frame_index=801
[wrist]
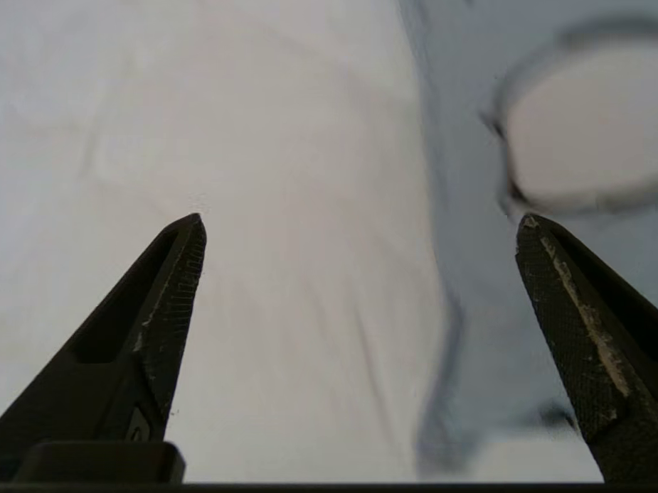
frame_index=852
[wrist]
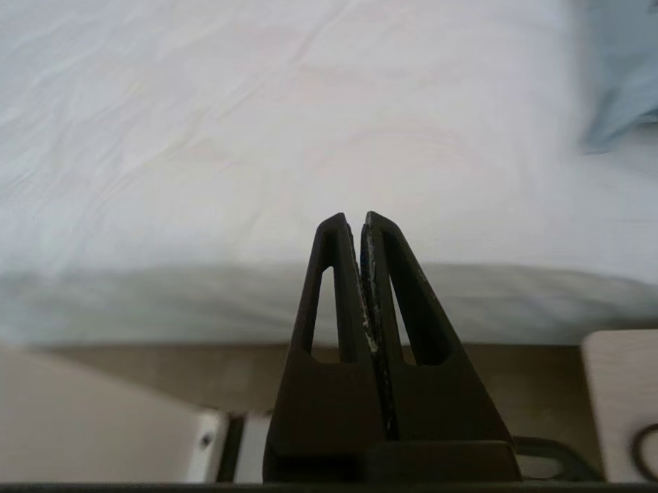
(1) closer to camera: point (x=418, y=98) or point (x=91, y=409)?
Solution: point (x=91, y=409)
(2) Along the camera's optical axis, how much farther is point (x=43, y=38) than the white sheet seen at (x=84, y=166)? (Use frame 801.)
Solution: roughly 100 mm
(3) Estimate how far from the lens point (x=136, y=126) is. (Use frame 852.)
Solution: roughly 716 mm
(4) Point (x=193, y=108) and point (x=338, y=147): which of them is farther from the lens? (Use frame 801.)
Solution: point (x=193, y=108)
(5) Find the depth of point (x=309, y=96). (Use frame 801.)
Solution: roughly 405 mm
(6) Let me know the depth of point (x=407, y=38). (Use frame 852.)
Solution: roughly 637 mm
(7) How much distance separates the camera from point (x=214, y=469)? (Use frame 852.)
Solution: roughly 412 mm
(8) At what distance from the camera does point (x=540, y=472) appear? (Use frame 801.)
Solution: roughly 281 mm
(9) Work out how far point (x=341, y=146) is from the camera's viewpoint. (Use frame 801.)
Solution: roughly 381 mm
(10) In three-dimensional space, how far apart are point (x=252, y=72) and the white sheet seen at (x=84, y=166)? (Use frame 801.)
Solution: roughly 213 mm
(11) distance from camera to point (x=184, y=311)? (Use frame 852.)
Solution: roughly 698 mm
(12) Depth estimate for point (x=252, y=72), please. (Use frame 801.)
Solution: roughly 434 mm
